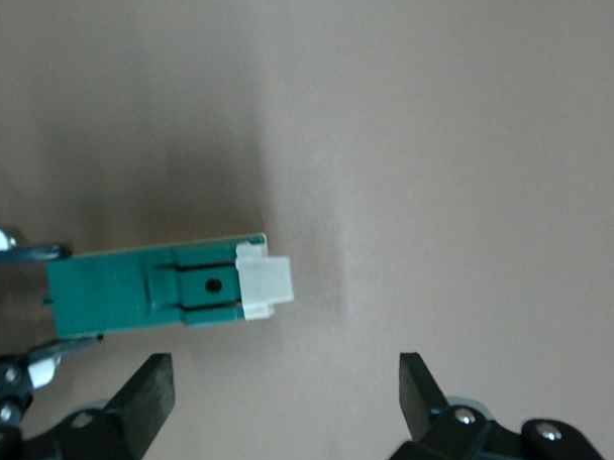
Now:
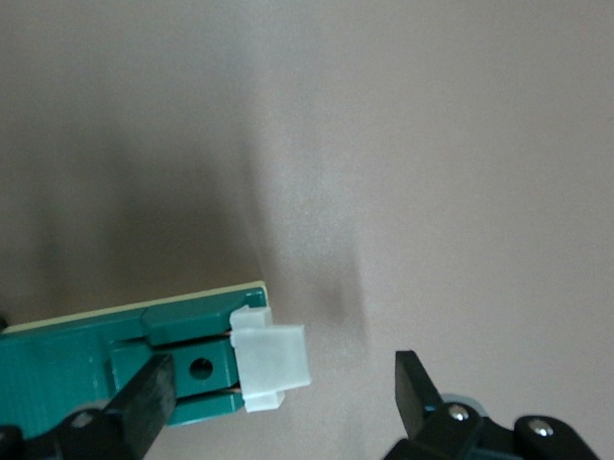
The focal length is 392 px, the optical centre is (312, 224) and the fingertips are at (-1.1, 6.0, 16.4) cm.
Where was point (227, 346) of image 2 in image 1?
[233, 271]
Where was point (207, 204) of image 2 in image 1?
[223, 169]
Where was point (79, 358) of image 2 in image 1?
[125, 276]
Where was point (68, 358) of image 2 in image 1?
[117, 276]
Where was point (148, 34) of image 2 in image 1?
[184, 37]
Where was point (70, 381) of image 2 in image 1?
[118, 293]
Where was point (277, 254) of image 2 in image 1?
[276, 212]
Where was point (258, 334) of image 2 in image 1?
[256, 261]
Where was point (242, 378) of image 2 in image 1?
[243, 293]
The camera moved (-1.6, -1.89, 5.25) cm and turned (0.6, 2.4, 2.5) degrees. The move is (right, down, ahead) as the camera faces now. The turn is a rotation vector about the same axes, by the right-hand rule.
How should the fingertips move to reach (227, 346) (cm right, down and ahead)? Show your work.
In image 1: (233, 271)
Lens distortion: small
Without the rotation = (233, 271) rotated by (-0.6, -2.4, -2.5) degrees = (218, 279)
Disparity in y = 279 − 346 = -67 px
Pixels from centre = 279 − 224 = 55 px
Depth = (focal length × move down − pixels from centre × move ahead) ÷ disparity = (392 × (-1.89) − 55 × 5.25) ÷ (-67) = (-740.88 − 288.75) ÷ (-67) = -1029.63 ÷ (-67) = 15.4 cm
Right of the camera = (x − centre x) × depth ÷ focal length = (227 − 312) × 15.4 ÷ 392 = -3.3 cm
Down from the camera = (y − centre y) × depth ÷ focal length = (346 − 224) × 15.4 ÷ 392 = 4.8 cm
Offset = (right, down, depth) − fingertips = (-3.3, 4.8, 15.4) − (-1.1, 6.0, 16.4) = (-2.2, -1.2, -1.0) cm
Would closing now pinch that exact spot? maybe
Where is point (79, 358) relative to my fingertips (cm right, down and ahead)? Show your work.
In image 1: (125, 276)
Lens distortion: small
Without the rotation = (125, 276) rotated by (-0.6, -2.4, -2.5) degrees = (107, 290)
Disparity in y = 290 − 358 = -68 px
Pixels from centre = 290 − 224 = 66 px
Depth = (focal length × move down − pixels from centre × move ahead) ÷ disparity = (392 × (-1.89) − 66 × 5.25) ÷ (-68) = (-740.88 − 346.5) ÷ (-68) = -1087.38 ÷ (-68) = 16.0 cm
Right of the camera ≈ -9.6 cm
Down from the camera ≈ 5.6 cm
Offset = (right, down, depth) − fingertips = (-9.6, 5.6, 16.0) − (-1.1, 6.0, 16.4) = (-8.5, -0.4, -0.4) cm
Would closing now pinch that exact spot? no
